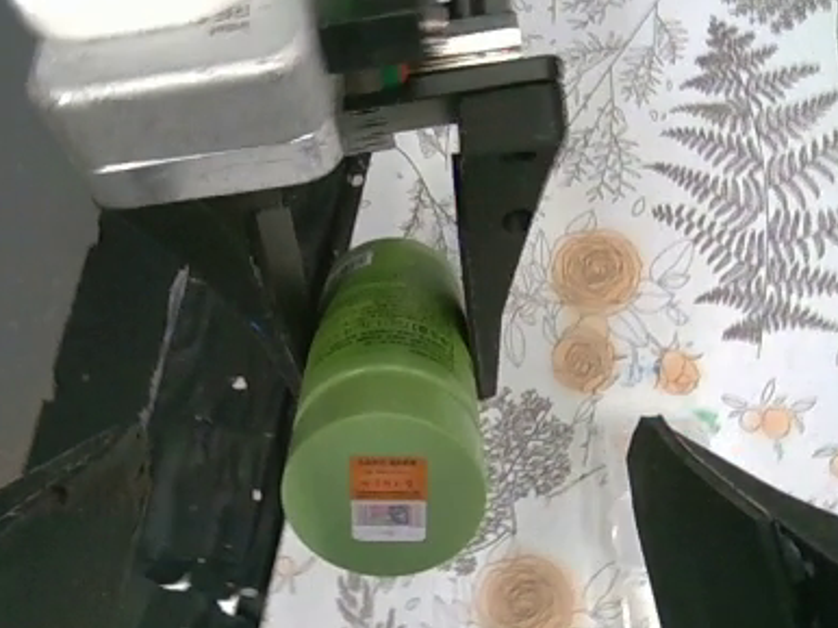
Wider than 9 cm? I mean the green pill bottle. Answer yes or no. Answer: no
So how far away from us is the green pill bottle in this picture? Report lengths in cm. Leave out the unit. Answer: 20.3
